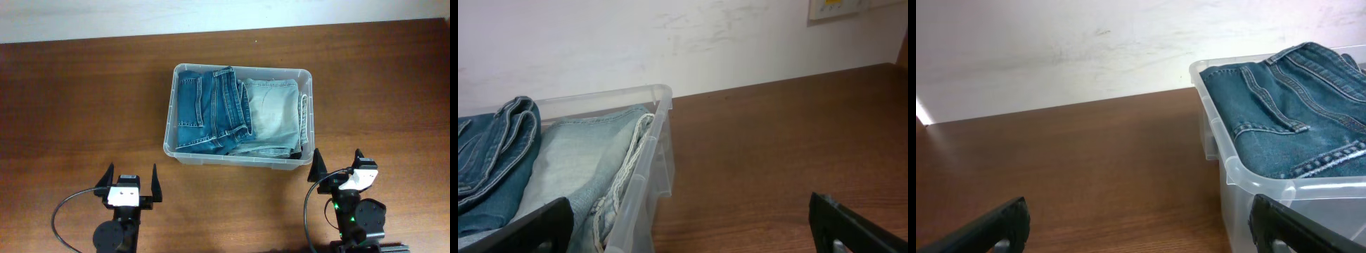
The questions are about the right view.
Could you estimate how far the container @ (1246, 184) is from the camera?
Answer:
Roughly 155 mm.
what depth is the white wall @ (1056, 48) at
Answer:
About 560 mm.
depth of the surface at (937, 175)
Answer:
The surface at (937, 175) sits about 426 mm away.
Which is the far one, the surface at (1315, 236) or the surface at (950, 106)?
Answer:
The surface at (950, 106) is the farther one.
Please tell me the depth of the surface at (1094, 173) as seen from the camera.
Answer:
The surface at (1094, 173) sits about 376 mm away.
